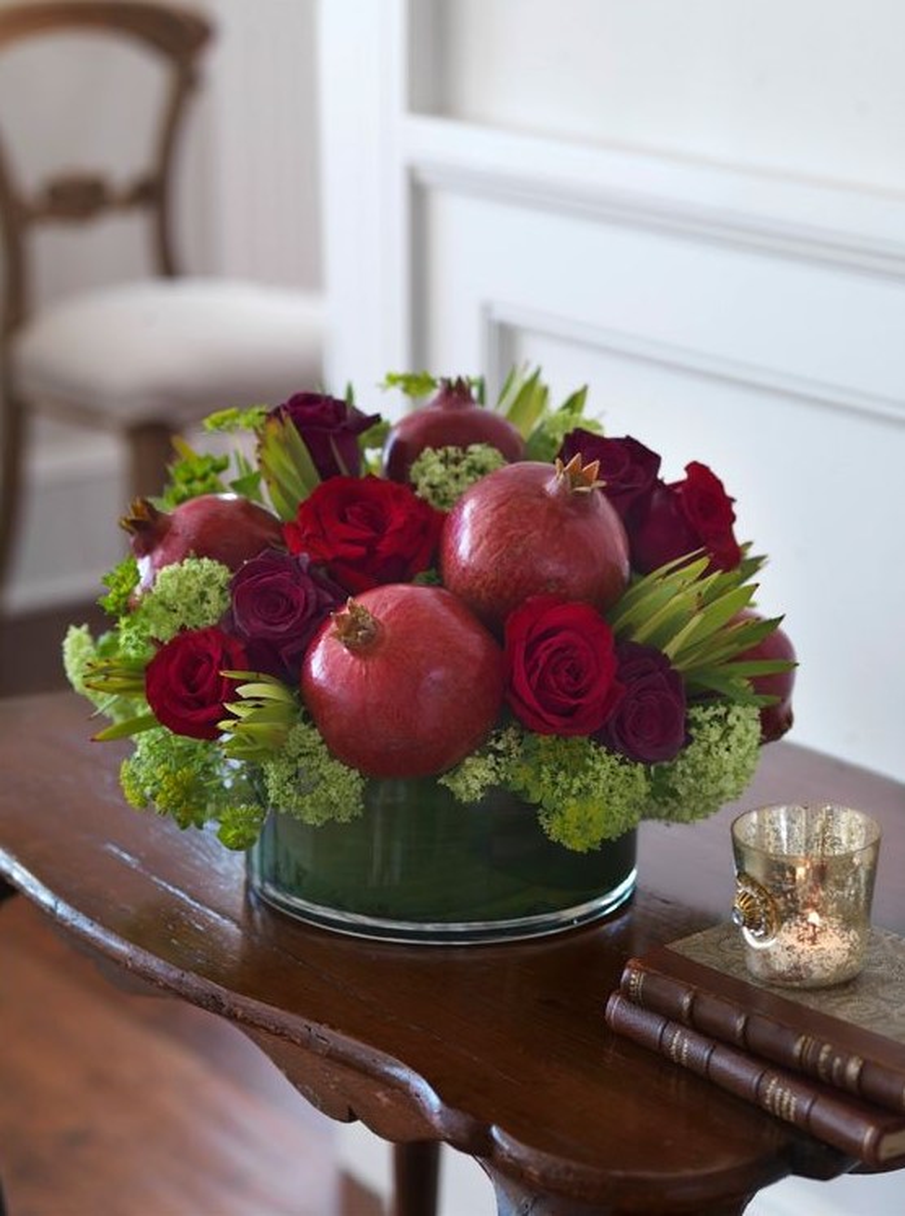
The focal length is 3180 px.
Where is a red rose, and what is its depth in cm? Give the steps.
Location: (367, 531)
Endpoints: (285, 524), (438, 539)
Span in the image = sqrt((438 - 285)**2 + (539 - 524)**2) = 154 px
Real span ~ 7.6 cm
Distance = focal length * real span / span in the image = 3180 * 7.6 / 154 = 156.9 cm
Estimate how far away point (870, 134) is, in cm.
190.2
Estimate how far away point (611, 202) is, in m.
2.068
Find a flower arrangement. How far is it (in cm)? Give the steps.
Location: (435, 619)
Endpoints: (74, 629), (786, 638)
Span in the image = sqrt((786 - 74)**2 + (638 - 629)**2) = 712 px
Real span ~ 35.0 cm
Distance = focal length * real span / span in the image = 3180 * 35.0 / 712 = 156.3 cm
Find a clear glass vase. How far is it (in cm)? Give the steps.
Location: (438, 868)
Endpoints: (249, 861), (633, 878)
Span in the image = sqrt((633 - 249)**2 + (878 - 861)**2) = 384 px
Real span ~ 19.1 cm
Distance = focal length * real span / span in the image = 3180 * 19.1 / 384 = 158.2 cm
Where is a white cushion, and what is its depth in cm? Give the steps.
Location: (171, 350)
Endpoints: (12, 363), (321, 337)
Span in the image = sqrt((321 - 12)**2 + (363 - 337)**2) = 310 px
Real span ~ 34.5 cm
Distance = focal length * real span / span in the image = 3180 * 34.5 / 310 = 353.9 cm
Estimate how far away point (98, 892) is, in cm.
164.4
